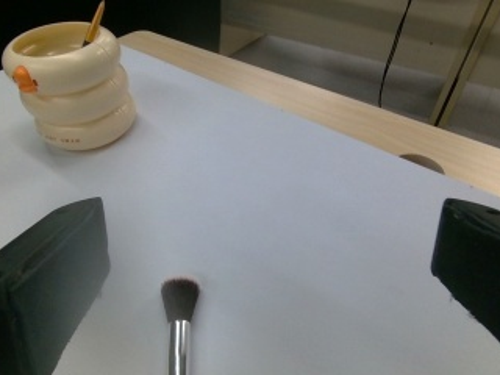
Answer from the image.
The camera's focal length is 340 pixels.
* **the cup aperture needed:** 9.6 cm
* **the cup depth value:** 28.8 cm
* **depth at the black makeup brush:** 21.8 cm
